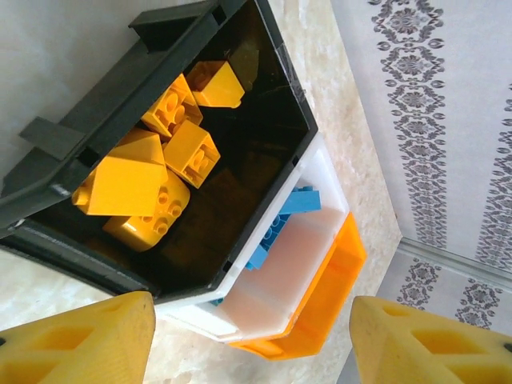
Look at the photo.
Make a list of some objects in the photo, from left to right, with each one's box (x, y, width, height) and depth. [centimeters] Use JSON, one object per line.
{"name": "black plastic bin", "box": [0, 0, 318, 302], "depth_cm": 24.8}
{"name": "yellow toy block", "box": [72, 155, 90, 61], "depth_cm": 16.5}
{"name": "yellow toy block", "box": [103, 170, 87, 82], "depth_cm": 21.4}
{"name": "yellow toy block", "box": [109, 128, 58, 55], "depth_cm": 18.2}
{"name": "yellow toy block", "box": [142, 74, 60, 66], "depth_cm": 20.0}
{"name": "white plastic bin", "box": [157, 134, 192, 208], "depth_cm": 30.5}
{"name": "yellow toy block", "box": [163, 121, 57, 67], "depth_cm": 20.0}
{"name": "yellow toy block", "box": [186, 61, 59, 47], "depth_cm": 21.2}
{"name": "orange plastic bin", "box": [230, 214, 136, 146], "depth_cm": 39.4}
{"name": "blue toy block", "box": [246, 244, 22, 26], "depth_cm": 30.7}
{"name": "blue toy block", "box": [260, 214, 30, 36], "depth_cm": 33.2}
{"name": "blue toy block", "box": [280, 186, 42, 28], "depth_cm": 29.6}

